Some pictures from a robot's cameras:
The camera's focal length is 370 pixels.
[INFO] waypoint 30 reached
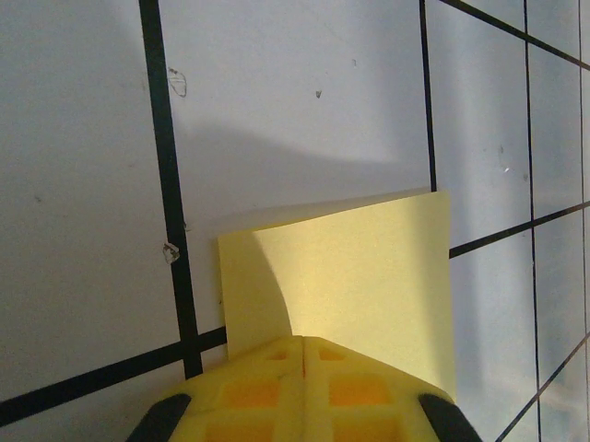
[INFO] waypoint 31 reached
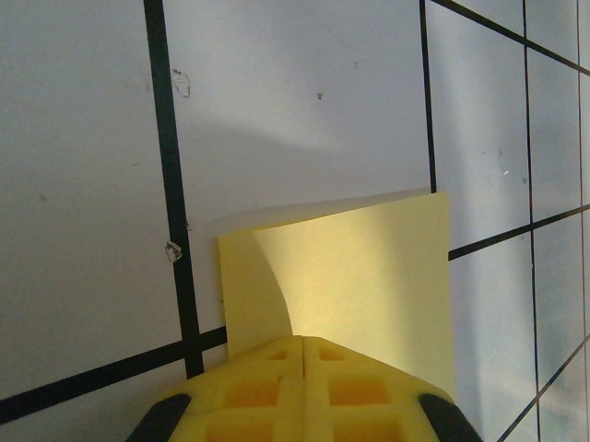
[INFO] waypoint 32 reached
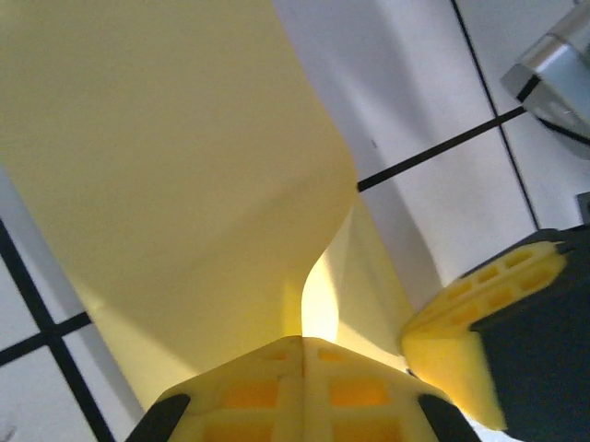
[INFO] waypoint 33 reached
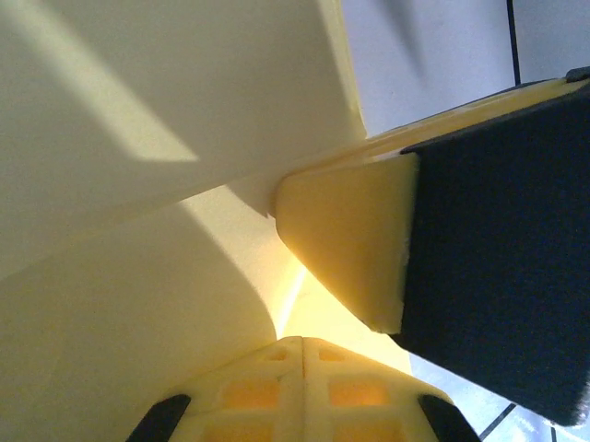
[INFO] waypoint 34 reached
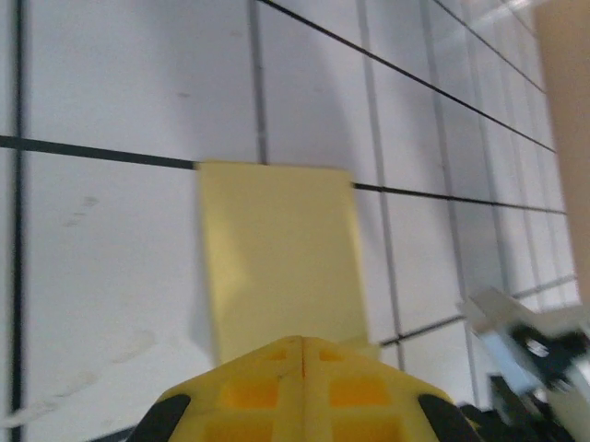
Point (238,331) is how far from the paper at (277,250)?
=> About 4.4 centimeters.
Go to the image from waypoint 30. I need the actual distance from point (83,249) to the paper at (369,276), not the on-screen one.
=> The distance is about 7.9 centimeters.
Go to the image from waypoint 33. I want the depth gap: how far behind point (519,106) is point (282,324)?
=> Around 3.2 centimeters deeper.
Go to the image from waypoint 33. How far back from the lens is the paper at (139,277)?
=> Somewhere near 7.8 centimeters.
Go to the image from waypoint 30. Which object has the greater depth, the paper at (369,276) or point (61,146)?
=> The paper at (369,276), by depth.
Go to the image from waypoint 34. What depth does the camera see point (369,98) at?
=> Looks like 25.4 centimeters.
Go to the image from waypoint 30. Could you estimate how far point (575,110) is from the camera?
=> It's roughly 24.8 centimeters from the lens.
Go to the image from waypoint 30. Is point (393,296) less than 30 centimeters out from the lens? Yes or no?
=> Yes
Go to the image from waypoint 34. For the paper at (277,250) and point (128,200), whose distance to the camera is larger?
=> The paper at (277,250), it's more distant.
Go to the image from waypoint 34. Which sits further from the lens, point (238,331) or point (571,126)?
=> Point (571,126), I'd say.
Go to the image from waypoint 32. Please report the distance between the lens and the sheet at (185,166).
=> It's about 11.6 centimeters away.
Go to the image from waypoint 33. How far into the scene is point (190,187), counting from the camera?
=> Roughly 8.1 centimeters from the viewpoint.
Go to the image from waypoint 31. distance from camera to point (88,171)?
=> It's roughly 6.6 centimeters from the lens.
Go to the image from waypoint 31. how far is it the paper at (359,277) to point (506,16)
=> 16.2 centimeters
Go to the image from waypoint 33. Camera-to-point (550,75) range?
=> Roughly 15.4 centimeters.
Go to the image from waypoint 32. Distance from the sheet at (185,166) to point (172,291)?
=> Just about 4.0 centimeters.
